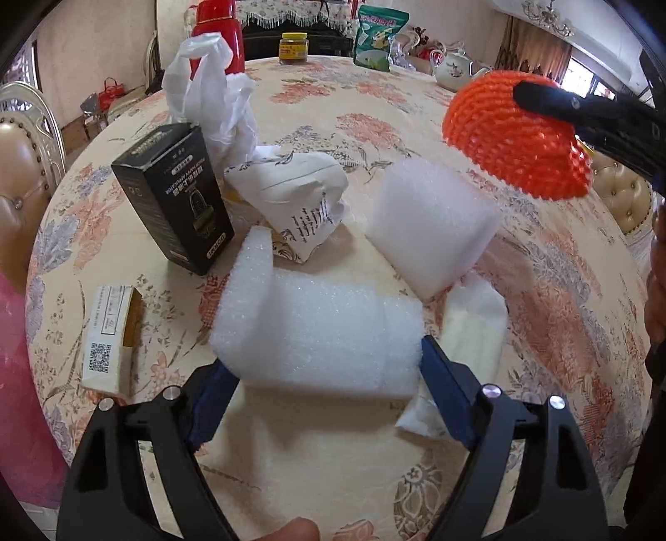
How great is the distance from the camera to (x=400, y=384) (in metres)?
0.10

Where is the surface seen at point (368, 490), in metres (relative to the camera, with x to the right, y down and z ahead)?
(0.018, 0.105, 0.091)

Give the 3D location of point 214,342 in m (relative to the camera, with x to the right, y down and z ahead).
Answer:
(-0.037, 0.022, 0.074)

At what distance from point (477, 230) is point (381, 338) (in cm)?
7.6

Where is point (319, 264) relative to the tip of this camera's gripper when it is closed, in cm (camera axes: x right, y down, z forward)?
(-0.7, -4.1, 3.5)

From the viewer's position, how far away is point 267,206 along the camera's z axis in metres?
0.13

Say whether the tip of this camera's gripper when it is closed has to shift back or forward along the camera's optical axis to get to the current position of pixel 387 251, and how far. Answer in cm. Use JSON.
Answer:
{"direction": "forward", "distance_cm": 3.9}

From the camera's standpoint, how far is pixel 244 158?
13.9cm

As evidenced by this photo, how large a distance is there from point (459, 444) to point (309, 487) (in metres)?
0.08

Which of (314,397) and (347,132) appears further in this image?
(347,132)

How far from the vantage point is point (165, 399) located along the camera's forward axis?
0.06 meters

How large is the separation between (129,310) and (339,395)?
12.6 cm

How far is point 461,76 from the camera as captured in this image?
560mm

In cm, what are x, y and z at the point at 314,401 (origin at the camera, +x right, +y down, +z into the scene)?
(-0.8, 6.4, 11.7)

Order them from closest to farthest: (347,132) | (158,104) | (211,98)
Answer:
1. (211,98)
2. (347,132)
3. (158,104)

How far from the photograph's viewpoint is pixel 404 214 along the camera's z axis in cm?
14.2

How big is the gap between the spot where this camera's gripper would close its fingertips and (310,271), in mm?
49

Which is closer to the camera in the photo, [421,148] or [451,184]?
[451,184]

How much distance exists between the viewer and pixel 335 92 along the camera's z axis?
15.75 inches

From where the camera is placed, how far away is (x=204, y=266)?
0.15 m

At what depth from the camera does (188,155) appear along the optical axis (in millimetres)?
99

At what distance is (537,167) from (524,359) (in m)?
0.13

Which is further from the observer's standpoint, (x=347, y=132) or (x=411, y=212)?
(x=347, y=132)

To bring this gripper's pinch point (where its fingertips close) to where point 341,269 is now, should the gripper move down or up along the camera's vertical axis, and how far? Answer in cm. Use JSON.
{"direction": "up", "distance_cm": 3.7}

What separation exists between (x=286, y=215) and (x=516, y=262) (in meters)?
0.20

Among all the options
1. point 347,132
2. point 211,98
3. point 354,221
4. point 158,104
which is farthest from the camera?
point 158,104

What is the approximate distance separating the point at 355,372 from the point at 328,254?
90 mm
